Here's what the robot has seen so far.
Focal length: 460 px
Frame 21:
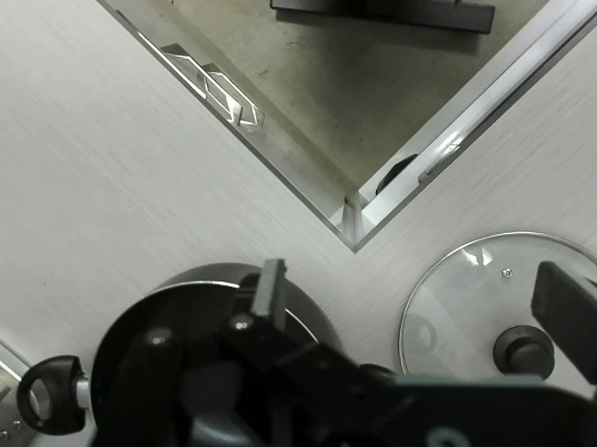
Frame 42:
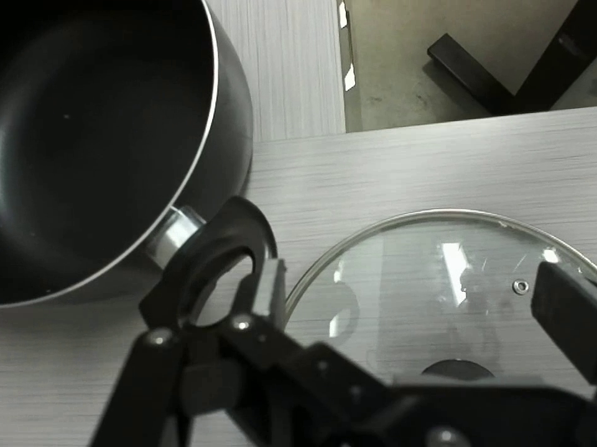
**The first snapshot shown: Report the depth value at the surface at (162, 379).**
approx. 9.4 cm

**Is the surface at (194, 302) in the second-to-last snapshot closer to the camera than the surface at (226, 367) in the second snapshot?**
no

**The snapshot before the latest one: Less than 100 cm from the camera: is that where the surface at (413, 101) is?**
no

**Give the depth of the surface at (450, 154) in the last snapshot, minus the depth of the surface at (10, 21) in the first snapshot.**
-18.2 cm

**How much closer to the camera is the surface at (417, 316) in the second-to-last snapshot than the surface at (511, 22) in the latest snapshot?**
78.7 cm

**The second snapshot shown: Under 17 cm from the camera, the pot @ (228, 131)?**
no

